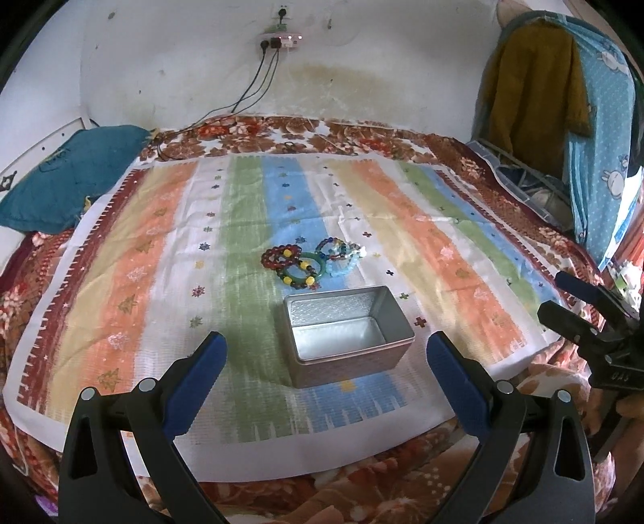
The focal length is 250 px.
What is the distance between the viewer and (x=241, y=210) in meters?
0.532

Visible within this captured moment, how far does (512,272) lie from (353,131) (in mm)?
861

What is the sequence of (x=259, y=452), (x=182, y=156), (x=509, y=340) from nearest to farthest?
(x=259, y=452), (x=509, y=340), (x=182, y=156)

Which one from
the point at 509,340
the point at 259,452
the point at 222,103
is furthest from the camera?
the point at 222,103

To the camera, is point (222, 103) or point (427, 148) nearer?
point (222, 103)

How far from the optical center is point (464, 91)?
0.978 m

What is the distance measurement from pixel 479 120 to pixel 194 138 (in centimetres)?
152.3

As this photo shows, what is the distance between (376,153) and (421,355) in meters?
0.871

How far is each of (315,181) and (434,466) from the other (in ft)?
2.245

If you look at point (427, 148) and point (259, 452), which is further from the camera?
point (427, 148)

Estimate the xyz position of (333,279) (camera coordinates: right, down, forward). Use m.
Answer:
(0.011, 0.022, 0.424)

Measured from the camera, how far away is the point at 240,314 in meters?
0.334

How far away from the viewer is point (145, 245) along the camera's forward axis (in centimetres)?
39.9

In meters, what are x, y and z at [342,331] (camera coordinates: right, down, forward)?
(0.023, 0.091, 0.338)

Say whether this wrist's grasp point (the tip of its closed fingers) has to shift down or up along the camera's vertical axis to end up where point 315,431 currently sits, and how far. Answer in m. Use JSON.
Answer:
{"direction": "down", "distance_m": 0.147}

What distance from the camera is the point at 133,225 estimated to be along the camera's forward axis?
0.439 m

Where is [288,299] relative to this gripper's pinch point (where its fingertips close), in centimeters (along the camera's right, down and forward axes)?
(-4.5, 0.5, 16.4)

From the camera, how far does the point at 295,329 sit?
0.331m

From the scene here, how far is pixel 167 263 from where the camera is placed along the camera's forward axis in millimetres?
378

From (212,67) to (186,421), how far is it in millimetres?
1166

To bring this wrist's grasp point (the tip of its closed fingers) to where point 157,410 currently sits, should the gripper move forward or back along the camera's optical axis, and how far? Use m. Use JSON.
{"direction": "back", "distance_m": 0.077}

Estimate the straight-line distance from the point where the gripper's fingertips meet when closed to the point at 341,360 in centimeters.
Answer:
13.5

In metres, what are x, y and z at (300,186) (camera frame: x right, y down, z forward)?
(-0.071, -0.218, 0.645)

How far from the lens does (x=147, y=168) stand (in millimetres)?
642

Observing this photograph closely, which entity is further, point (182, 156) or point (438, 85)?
point (438, 85)

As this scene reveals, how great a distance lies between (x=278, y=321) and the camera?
13.49 inches

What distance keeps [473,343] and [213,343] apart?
1.299 ft
